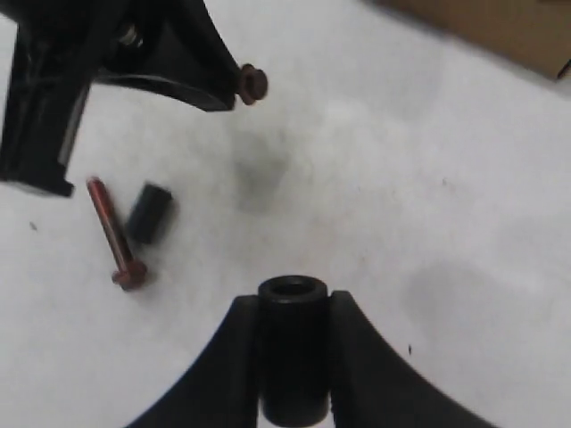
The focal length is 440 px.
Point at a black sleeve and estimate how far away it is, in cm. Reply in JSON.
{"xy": [293, 342], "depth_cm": 10.4}
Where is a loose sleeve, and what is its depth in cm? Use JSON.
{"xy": [150, 212], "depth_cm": 23.2}
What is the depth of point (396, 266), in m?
0.226
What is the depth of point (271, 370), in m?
0.106
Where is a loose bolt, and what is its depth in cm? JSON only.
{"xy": [111, 234], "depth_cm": 23.1}
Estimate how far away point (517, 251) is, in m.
0.222
